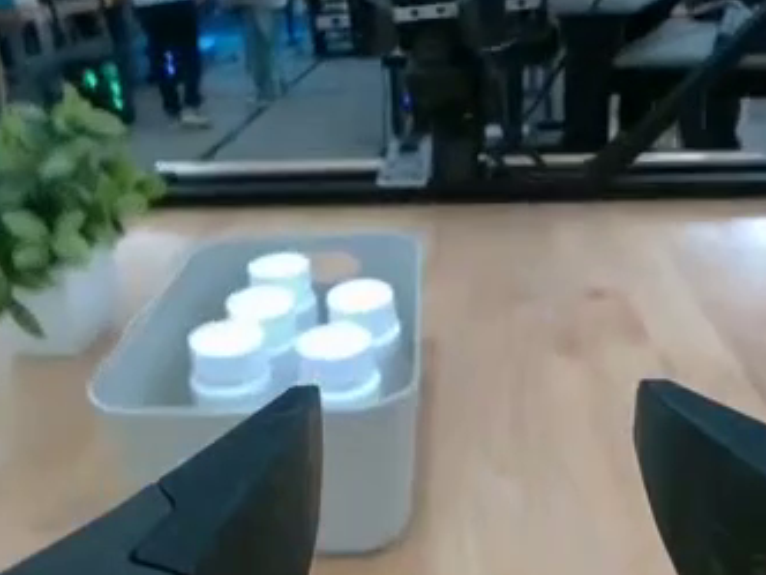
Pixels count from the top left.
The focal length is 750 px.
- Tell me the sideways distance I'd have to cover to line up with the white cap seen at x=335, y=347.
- Left: 43mm
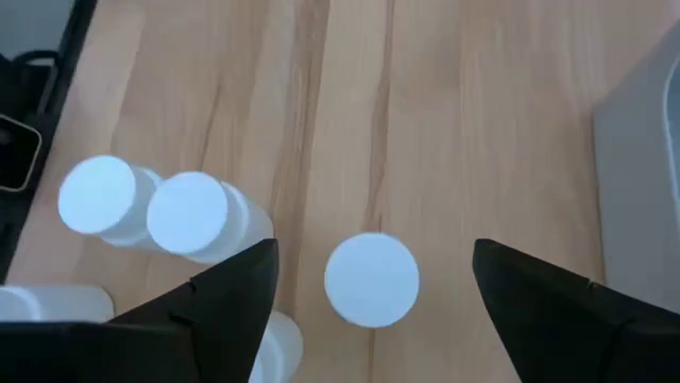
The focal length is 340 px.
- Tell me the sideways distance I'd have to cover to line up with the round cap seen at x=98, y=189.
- Left: 115mm
